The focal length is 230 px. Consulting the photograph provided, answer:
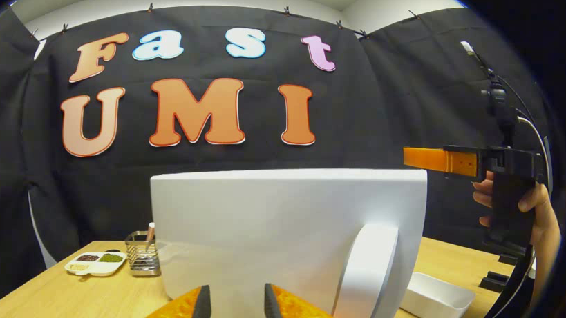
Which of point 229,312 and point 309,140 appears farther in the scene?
point 309,140

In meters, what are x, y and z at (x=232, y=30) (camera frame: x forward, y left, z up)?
(0.914, 0.195, 0.746)

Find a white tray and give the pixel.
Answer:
(436,298)

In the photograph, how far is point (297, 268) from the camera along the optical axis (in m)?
0.147

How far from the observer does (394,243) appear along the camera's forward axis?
0.355 feet

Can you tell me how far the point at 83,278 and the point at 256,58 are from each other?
3.624 ft

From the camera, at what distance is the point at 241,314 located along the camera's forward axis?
0.174m

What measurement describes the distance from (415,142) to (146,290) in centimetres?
122.6

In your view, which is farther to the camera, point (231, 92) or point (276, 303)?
point (231, 92)

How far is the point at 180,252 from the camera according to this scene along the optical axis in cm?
24.0

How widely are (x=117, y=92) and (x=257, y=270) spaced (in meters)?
0.917

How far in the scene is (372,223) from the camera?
12.6 cm

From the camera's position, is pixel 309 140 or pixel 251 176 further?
pixel 309 140

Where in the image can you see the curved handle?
(368,274)

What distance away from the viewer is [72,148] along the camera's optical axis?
58.5 cm

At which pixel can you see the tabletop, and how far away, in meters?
[68, 307], 0.150 meters

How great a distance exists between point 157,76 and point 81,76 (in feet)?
1.250

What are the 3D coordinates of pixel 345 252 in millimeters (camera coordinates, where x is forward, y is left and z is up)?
(131, -44, -67)

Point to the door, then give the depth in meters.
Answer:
(289, 247), 0.154 meters

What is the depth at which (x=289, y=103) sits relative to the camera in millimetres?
922

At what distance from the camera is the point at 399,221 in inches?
4.65
